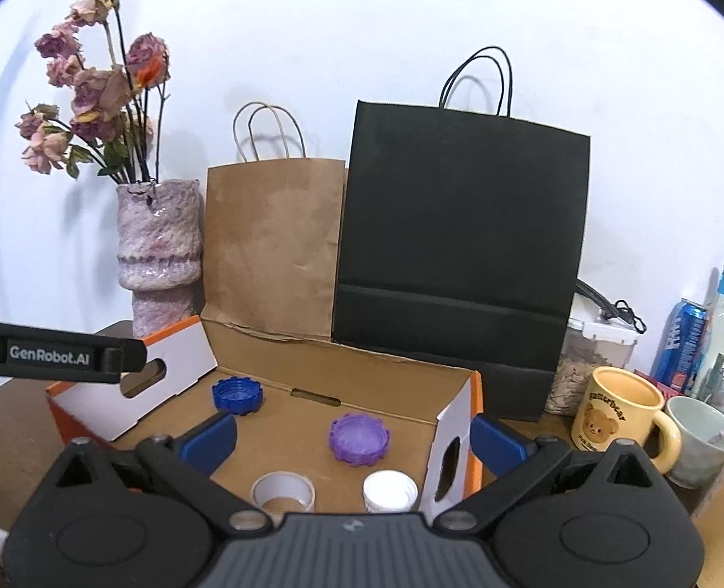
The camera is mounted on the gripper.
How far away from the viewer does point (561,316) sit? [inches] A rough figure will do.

13 inches

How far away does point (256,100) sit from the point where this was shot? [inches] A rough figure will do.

18 inches

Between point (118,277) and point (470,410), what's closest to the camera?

point (470,410)

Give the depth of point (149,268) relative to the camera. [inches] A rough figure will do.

17 inches

